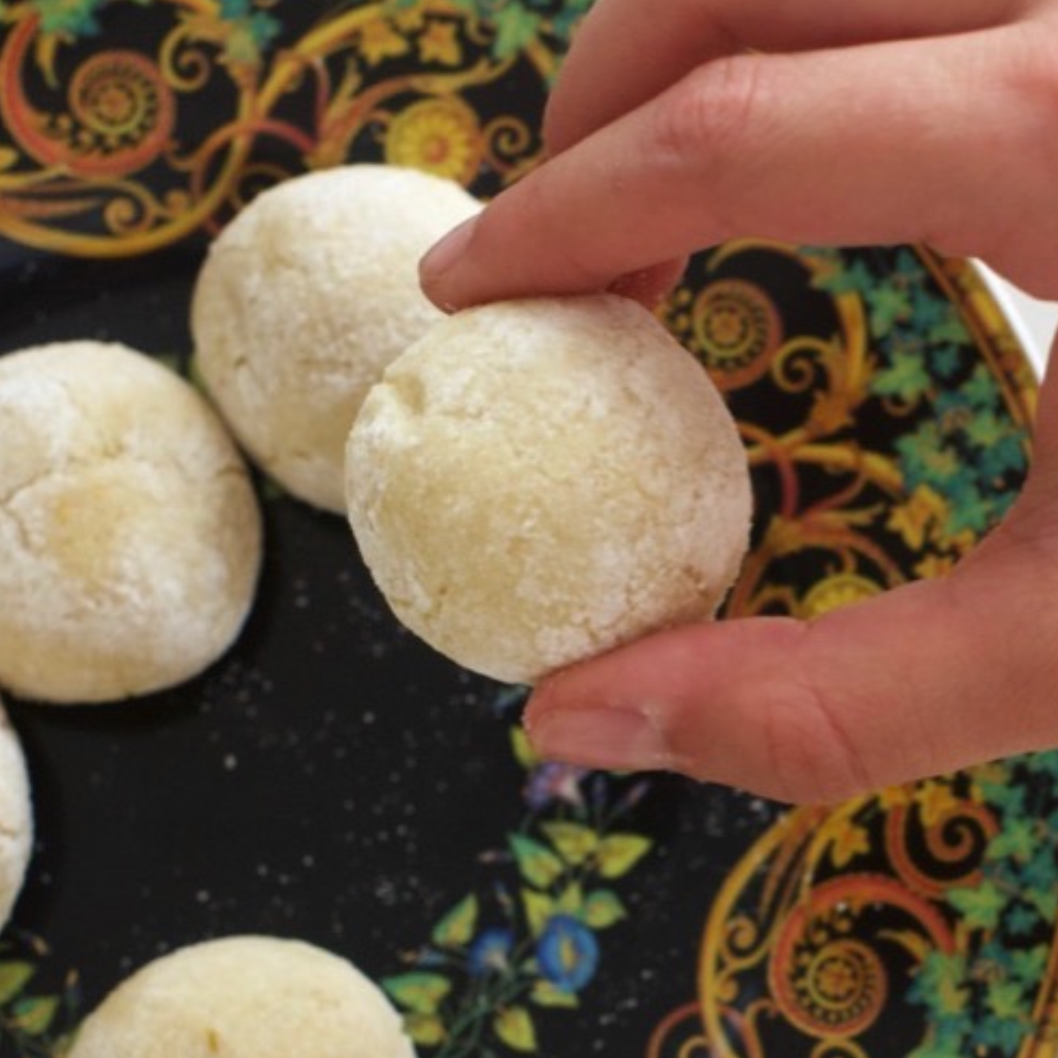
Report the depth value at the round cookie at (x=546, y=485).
~26.0 centimeters.
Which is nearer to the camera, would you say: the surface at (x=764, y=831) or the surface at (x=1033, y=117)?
The surface at (x=1033, y=117).
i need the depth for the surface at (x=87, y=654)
~31.2 centimeters.
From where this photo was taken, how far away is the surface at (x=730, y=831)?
~32.8 centimeters.
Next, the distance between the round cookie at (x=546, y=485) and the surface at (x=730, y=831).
~8.0 centimeters.
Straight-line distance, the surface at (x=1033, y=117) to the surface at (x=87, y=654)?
~13.4 centimeters.
